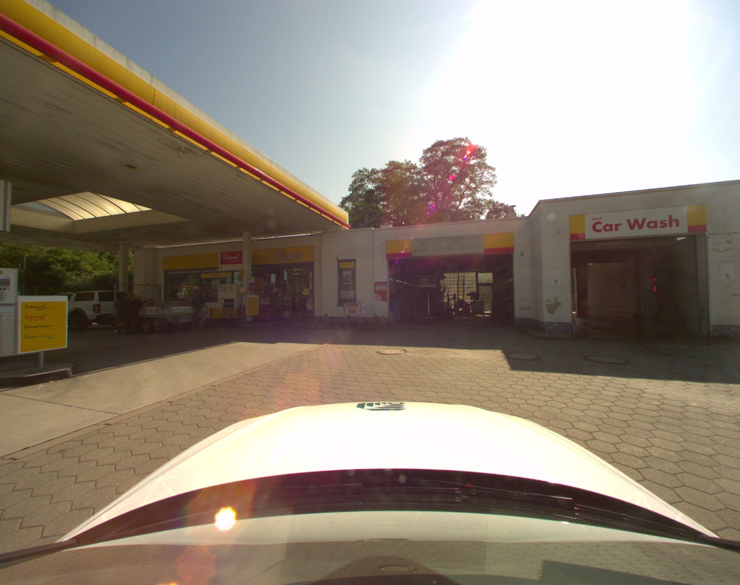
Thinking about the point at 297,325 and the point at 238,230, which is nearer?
the point at 297,325

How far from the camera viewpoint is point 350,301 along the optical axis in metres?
14.1

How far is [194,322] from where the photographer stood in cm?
1338

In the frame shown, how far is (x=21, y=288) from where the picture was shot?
637cm

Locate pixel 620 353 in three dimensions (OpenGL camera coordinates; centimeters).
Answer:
(564, -136, -650)

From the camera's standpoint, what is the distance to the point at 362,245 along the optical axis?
1383cm

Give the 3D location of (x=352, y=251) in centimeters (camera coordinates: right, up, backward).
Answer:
(-82, 194, -1400)

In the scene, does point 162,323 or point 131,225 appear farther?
point 131,225

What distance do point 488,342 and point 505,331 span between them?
270cm

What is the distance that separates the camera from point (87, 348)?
8.89 m

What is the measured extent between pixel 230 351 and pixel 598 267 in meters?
19.5

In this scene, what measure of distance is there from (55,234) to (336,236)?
14131 mm

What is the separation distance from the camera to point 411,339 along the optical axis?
9.35 meters

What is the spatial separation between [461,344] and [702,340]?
642 centimetres

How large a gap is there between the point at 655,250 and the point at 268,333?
14.7 meters

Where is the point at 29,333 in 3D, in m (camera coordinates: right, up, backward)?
(-6.07, -0.72, -5.39)

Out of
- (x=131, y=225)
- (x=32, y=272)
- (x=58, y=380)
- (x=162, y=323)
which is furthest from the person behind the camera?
(x=32, y=272)

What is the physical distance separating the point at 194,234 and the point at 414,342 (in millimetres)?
12770

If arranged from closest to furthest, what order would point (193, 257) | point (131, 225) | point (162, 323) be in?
point (162, 323) < point (131, 225) < point (193, 257)

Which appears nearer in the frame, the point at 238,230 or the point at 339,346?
the point at 339,346

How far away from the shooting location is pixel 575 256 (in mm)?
11649

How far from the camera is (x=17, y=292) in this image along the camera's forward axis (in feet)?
20.6

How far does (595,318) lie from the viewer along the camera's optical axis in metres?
15.6
